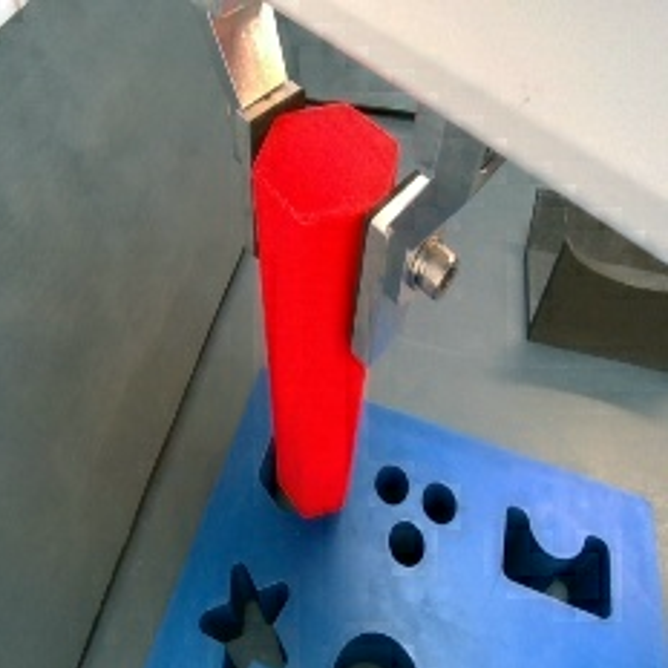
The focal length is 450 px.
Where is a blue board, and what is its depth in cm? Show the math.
Pixel: (496, 588)
Edge pixels: (191, 557), (655, 557)
Size in the image = 655 - 191 = 464 px
Real size: about 23.8 cm
Distance = focal length * real size / size in the image = 450 * 23.8 / 464 = 23.1 cm
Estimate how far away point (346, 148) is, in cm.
12.4
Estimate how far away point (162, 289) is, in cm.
34.8
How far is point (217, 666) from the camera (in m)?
0.215
